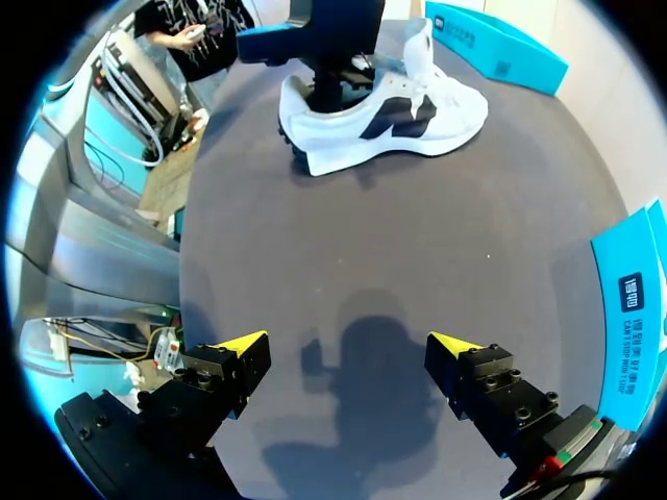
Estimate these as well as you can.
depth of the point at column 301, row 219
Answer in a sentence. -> The point at column 301, row 219 sits 24.8 cm from the camera.
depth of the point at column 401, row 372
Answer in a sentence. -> The point at column 401, row 372 sits 19.3 cm from the camera.
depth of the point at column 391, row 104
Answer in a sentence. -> The point at column 391, row 104 sits 19.2 cm from the camera.
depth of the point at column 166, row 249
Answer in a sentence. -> The point at column 166, row 249 sits 47.8 cm from the camera.
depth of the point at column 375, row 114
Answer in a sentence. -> The point at column 375, row 114 sits 19.8 cm from the camera.
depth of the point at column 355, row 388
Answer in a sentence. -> The point at column 355, row 388 sits 19.4 cm from the camera.
